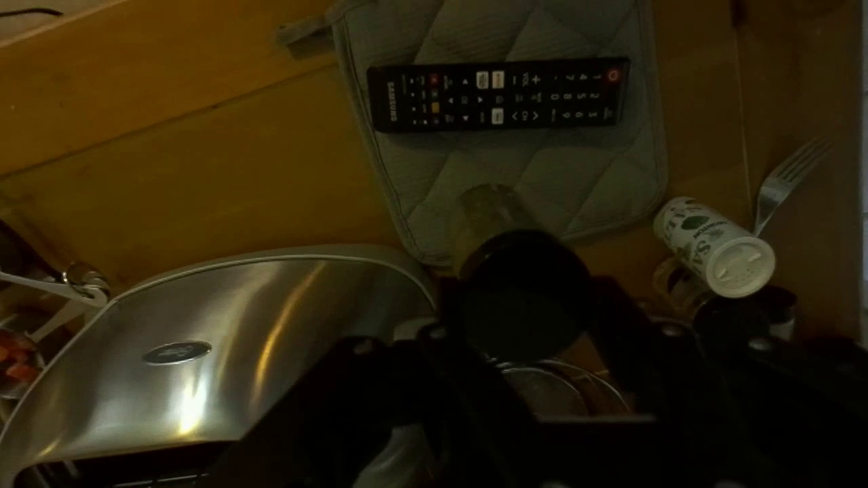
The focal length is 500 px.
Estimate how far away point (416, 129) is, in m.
0.343
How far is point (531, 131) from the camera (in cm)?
35.9
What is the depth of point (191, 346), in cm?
27.8
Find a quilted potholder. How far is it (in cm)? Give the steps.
Location: (563, 169)
Edges: (365, 137), (659, 104)
Span in pixels = sqrt((659 - 365)^2 + (137 - 104)^2) = 296 px
Actual span: about 21.3 cm
Depth = focal length * actual span / span in pixels = 500 * 21.3 / 296 = 36.0 cm
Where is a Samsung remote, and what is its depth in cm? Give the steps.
Location: (498, 95)
Edges: (370, 101), (625, 91)
Span in pixels = sqrt((625 - 370)^2 + (101 - 91)^2) = 255 px
Actual span: about 17.1 cm
Depth = focal length * actual span / span in pixels = 500 * 17.1 / 255 = 33.5 cm
